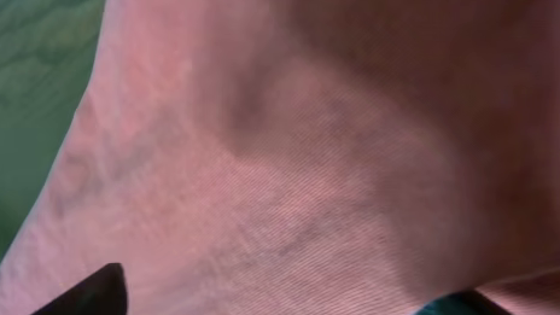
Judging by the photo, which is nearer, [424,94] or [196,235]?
[424,94]

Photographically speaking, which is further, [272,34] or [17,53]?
[17,53]

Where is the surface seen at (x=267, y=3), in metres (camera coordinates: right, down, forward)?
(-0.003, -0.041, 0.102)

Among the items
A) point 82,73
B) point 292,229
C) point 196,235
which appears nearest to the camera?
point 292,229

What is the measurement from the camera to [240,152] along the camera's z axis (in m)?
0.126

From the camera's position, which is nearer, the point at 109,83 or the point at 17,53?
the point at 109,83

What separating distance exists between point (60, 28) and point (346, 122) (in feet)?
0.465

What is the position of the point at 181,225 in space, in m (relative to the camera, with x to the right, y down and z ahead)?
(-0.039, 0.027, 0.155)

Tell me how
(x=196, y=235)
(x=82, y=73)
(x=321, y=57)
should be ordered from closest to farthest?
(x=321, y=57) → (x=196, y=235) → (x=82, y=73)

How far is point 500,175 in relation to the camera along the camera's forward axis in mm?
84

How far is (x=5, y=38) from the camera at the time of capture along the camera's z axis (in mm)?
205

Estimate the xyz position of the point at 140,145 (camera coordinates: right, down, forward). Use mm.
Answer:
(-57, -5, 158)

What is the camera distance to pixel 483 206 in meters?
0.088

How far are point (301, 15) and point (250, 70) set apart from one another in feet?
0.075

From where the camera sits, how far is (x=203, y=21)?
0.383 feet

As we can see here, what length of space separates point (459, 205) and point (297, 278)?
56 millimetres

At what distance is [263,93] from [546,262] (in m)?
0.079

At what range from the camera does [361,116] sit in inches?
3.86

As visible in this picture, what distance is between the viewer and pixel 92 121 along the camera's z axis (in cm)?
17.1

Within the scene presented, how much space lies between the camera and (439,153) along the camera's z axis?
90 millimetres

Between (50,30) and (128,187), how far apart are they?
82 millimetres

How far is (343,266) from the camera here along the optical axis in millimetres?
113
